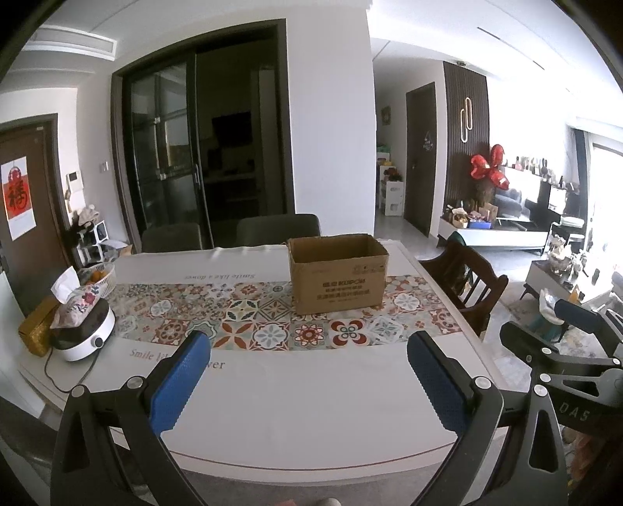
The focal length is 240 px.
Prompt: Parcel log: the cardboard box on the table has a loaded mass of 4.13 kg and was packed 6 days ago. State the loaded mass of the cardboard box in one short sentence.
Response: The cardboard box has a loaded mass of 4.13 kg.

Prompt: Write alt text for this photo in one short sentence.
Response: A cardboard box sits on a dining table in a home, with black and blue gripper arms in the foreground.

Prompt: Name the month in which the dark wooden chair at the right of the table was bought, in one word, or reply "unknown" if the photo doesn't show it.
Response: Unknown

Prompt: I wonder if point column 472, row 367 is further away from the camera than point column 441, row 211. (Y/N)
Response: N

Prompt: Need the closer of the white table @ column 296, row 392 and point column 495, row 337 to the camera.
Response: The white table @ column 296, row 392

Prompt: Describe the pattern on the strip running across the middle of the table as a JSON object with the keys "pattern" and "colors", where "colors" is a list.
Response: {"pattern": "floral patchwork tiles", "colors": ["red", "white", "grey", "beige"]}

